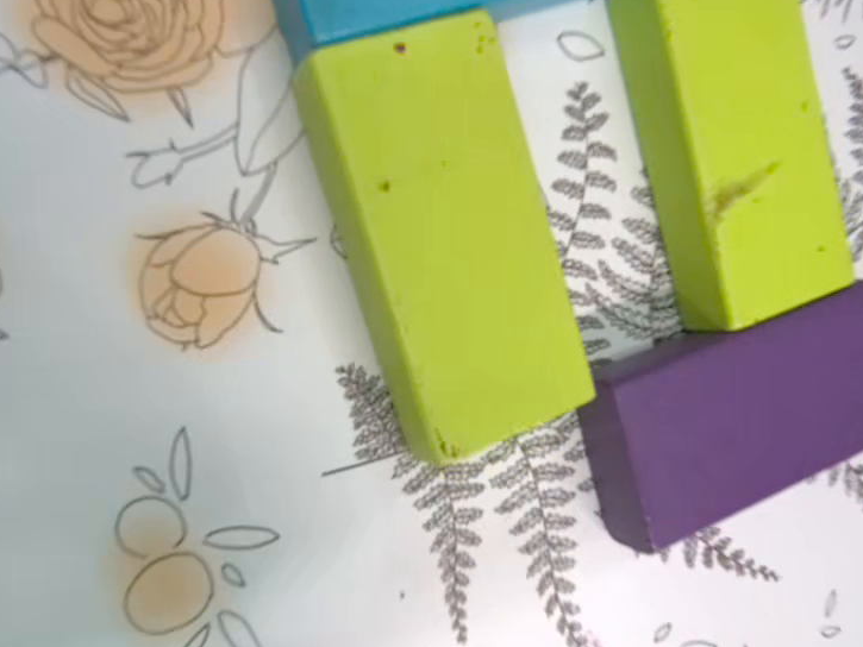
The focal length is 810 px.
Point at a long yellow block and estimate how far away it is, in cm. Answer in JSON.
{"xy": [402, 100], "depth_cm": 11.7}
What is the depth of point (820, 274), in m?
0.146
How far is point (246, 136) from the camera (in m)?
0.124
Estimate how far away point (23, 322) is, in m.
0.113
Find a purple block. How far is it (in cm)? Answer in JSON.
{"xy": [720, 418], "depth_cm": 13.9}
